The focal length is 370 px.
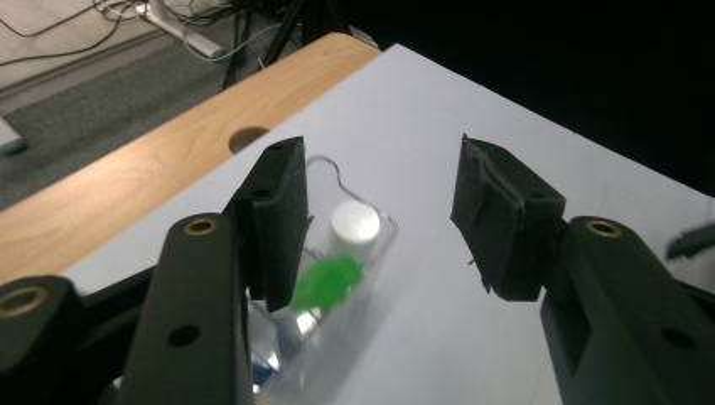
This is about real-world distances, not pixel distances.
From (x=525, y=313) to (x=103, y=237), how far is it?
0.335m

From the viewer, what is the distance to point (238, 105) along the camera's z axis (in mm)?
405

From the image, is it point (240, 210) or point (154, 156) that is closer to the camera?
point (240, 210)

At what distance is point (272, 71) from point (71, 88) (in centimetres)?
124.0

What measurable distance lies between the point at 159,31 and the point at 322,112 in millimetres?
1573

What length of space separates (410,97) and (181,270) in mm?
393

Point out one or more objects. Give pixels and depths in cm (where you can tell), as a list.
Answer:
- white cap [354,223]: 21.3 cm
- tray [371,253]

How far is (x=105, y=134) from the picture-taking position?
1.170 metres

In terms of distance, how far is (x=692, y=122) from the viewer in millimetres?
701

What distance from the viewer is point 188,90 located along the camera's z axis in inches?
53.63

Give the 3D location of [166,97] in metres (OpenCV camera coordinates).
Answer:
(-0.693, -0.383, 1.318)

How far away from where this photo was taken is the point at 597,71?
0.771m

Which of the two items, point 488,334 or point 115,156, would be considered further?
point 115,156

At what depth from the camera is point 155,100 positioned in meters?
1.302

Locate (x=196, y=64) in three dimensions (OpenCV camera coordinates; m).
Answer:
(-0.645, -0.551, 1.457)

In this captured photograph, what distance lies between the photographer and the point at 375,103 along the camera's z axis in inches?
16.03

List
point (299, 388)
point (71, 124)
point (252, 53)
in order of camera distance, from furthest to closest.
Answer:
point (252, 53) > point (71, 124) > point (299, 388)

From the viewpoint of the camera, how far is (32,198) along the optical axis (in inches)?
11.96
